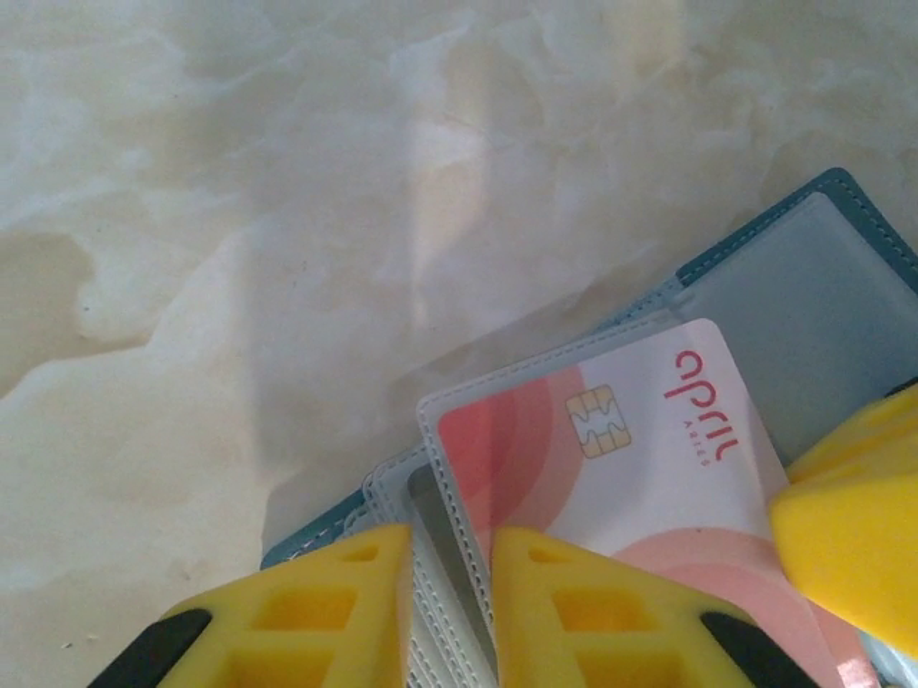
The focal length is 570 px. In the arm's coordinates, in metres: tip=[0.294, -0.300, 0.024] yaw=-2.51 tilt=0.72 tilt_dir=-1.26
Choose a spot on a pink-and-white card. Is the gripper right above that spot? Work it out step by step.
Pink-and-white card: pixel (646, 459)
Spot straight below the gripper: (454, 554)
Offset right in the picture: about 0.033 m
Offset up in the picture: about 0.016 m
Picture right, in the arm's axes = (cos(yaw), sin(yaw)) = (cos(-2.51), sin(-2.51)) = (-0.807, -0.590)
Picture up, in the arm's axes = (-sin(yaw), cos(yaw)) = (0.590, -0.807)
Move = offset right * picture right + offset up * picture up = 0.033 * (-0.807, -0.590) + 0.016 * (0.590, -0.807) = (-0.017, -0.032) m
New position = tip + move = (0.294, -0.300) + (-0.017, -0.032) = (0.277, -0.332) m
Length of the move = sqrt((-0.017)^2 + (-0.032)^2) = 0.036 m
Lined up (within 0.02 m)? 0.036 >= 0.02, so no
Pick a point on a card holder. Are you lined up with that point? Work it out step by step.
Card holder: pixel (803, 301)
Spot straight below the gripper: (454, 554)
Offset right in the picture: about 0.080 m
Offset up in the picture: about 0.050 m
Picture right, in the arm's axes = (cos(yaw), sin(yaw)) = (cos(-2.51), sin(-2.51)) = (-0.807, -0.590)
Picture up, in the arm's axes = (-sin(yaw), cos(yaw)) = (0.590, -0.807)
Move = offset right * picture right + offset up * picture up = 0.080 * (-0.807, -0.590) + 0.050 * (0.590, -0.807) = (-0.035, -0.088) m
New position = tip + move = (0.294, -0.300) + (-0.035, -0.088) = (0.259, -0.388) m
Length of the move = sqrt((-0.035)^2 + (-0.088)^2) = 0.095 m
Lined up (within 0.02 m)? 0.095 >= 0.02, so no
